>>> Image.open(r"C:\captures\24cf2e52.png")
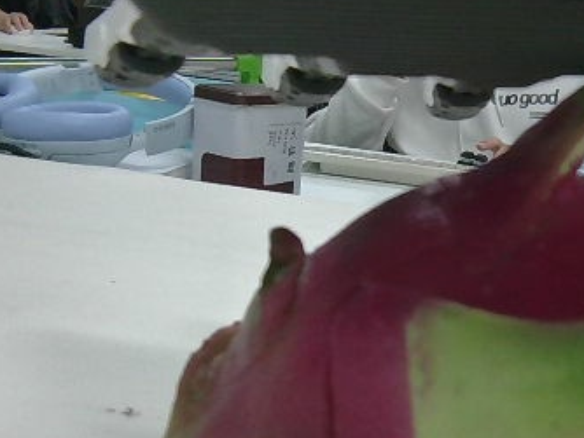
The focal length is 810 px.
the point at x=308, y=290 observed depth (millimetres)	133
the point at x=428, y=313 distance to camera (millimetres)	109
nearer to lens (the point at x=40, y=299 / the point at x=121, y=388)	point at x=121, y=388
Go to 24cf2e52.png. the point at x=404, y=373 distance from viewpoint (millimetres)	105
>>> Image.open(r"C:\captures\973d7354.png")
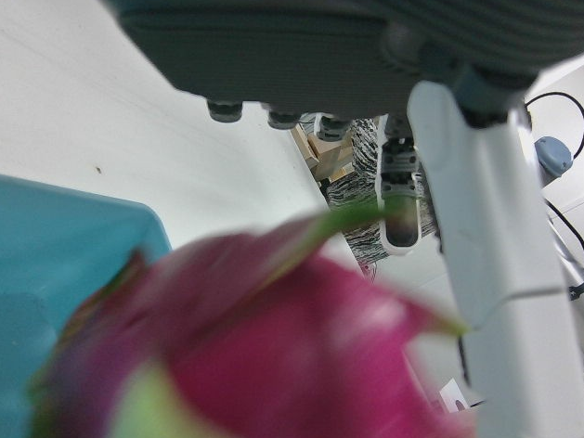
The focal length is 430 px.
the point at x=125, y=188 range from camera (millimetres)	447
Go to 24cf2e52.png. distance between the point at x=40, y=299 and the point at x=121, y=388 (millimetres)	88
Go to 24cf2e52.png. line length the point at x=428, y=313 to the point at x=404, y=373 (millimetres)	9
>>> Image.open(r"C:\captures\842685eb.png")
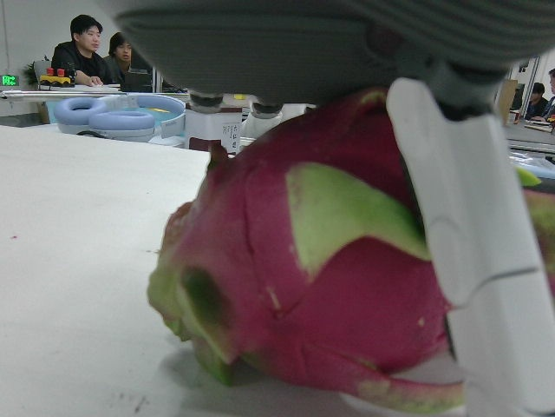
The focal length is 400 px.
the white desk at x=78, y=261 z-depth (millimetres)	224
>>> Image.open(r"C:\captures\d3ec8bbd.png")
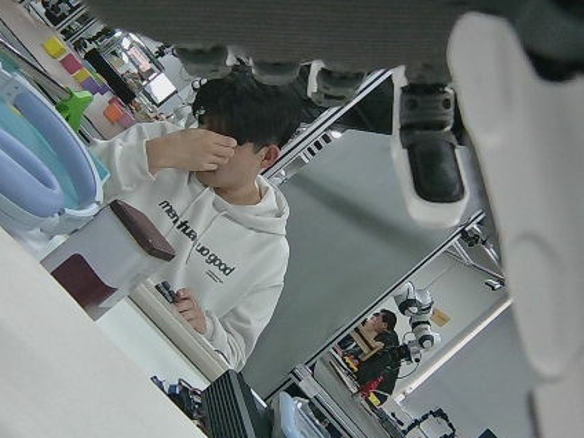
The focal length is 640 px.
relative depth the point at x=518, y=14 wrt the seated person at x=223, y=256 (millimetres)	-1307
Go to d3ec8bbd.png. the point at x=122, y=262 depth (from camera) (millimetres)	542
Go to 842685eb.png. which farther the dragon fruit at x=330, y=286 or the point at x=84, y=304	point at x=84, y=304
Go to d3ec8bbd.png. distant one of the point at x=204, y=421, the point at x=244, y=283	point at x=244, y=283
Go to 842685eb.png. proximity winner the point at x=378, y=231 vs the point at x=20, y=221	point at x=378, y=231
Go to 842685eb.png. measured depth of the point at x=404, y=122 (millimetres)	77
